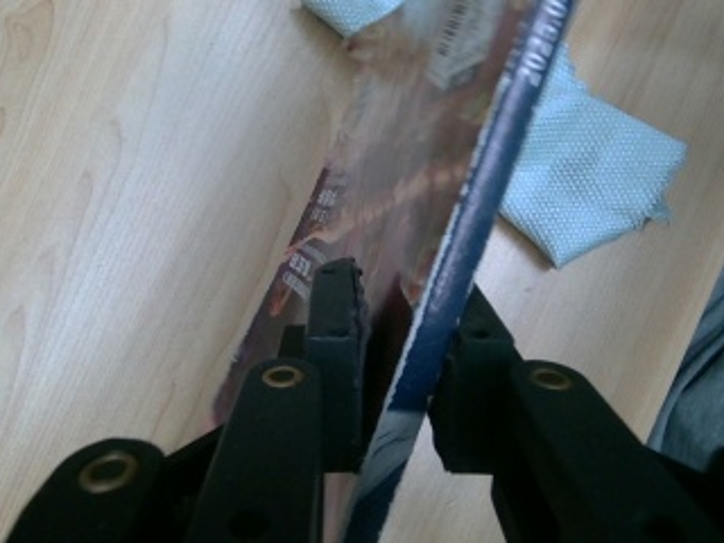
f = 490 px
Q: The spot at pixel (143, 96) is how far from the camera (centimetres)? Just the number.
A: 27.0
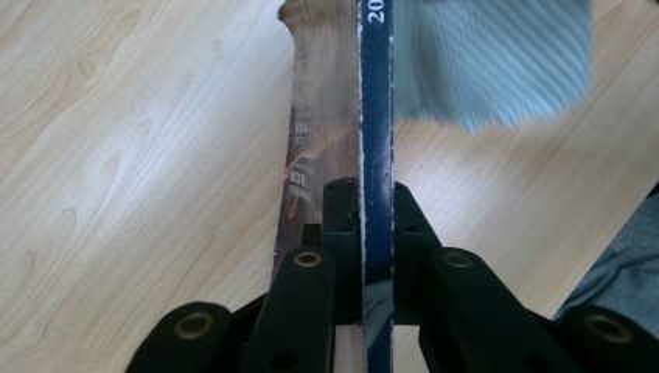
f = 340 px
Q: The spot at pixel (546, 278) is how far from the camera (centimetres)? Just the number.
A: 29.0
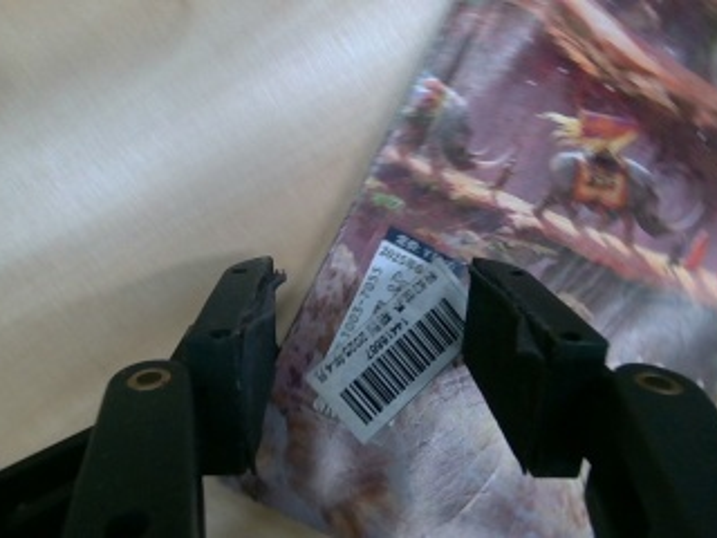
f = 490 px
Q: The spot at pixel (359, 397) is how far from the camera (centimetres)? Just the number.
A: 10.4
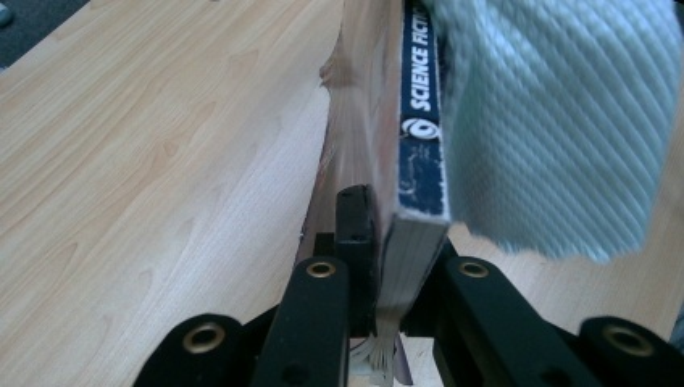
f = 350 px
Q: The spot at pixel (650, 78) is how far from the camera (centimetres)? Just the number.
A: 6.8
